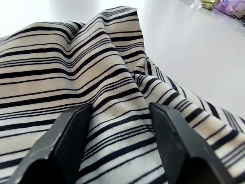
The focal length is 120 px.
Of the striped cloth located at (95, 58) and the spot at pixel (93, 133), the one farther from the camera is the striped cloth located at (95, 58).
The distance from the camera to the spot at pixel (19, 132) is 8 centimetres.
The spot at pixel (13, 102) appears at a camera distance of 9 centimetres.
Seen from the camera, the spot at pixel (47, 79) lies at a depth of 10 centimetres.
